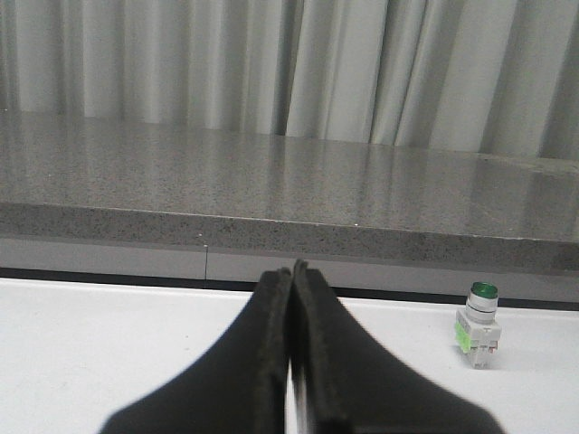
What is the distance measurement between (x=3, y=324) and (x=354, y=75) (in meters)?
0.89

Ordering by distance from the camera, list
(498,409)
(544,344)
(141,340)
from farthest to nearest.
(544,344) > (141,340) > (498,409)

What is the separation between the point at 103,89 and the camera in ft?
3.66

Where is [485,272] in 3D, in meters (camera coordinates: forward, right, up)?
(0.551, 0.241, -0.093)

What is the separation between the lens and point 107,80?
1110 mm

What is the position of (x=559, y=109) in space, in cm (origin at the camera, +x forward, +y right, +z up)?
(117.0, 70.4, 22.8)

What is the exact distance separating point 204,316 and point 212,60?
2.423ft

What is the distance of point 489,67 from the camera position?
1.12m

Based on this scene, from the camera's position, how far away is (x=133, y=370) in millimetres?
403

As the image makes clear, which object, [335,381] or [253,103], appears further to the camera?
[253,103]

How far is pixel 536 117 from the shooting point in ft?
3.85

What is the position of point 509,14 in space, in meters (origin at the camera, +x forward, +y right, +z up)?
(1.069, 0.524, 0.435)

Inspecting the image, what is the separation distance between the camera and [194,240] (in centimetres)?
52.6

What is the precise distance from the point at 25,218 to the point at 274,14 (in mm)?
747

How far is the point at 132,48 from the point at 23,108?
0.32 meters

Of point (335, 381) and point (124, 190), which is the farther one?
point (124, 190)

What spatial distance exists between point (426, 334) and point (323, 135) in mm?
742

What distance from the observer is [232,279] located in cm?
55.1

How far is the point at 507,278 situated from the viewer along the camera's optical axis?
0.56m

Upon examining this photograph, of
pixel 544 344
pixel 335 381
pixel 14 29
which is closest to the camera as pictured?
pixel 335 381

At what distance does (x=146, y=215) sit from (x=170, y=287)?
9.8 cm

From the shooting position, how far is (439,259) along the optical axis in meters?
0.54
